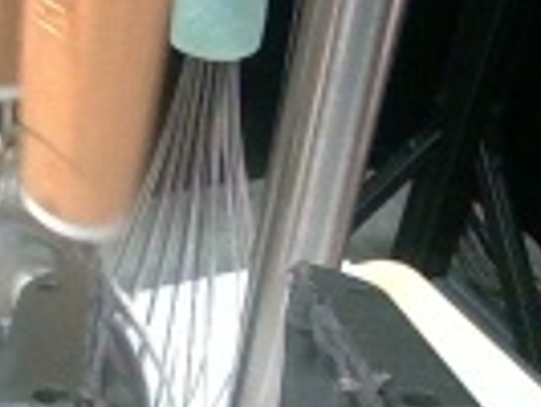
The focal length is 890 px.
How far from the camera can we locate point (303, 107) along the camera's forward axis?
161 millimetres

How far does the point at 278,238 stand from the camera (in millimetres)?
175

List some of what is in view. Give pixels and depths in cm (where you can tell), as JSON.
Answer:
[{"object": "wooden handle", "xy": [99, 10]}, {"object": "pole", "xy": [307, 217], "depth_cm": 16.9}]

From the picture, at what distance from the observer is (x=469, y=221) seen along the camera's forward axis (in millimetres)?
1700

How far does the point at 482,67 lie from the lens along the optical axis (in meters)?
1.52

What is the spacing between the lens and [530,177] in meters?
1.67

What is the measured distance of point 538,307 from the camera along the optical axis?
1507 millimetres

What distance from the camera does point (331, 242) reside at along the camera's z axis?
0.17 m
